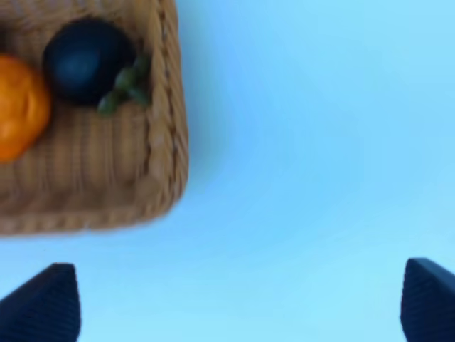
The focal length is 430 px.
1. You're trying to reach the dark fruit. Move left or right?
I'd say left.
2. Robot, how far up or down in your own frame do you need to shift to line up with the dark fruit?
2.9 centimeters up relative to the gripper axis.
3. What is the projected distance from the fingertips to the dark fruit along the approach direction?
Roughly 19.8 centimeters.
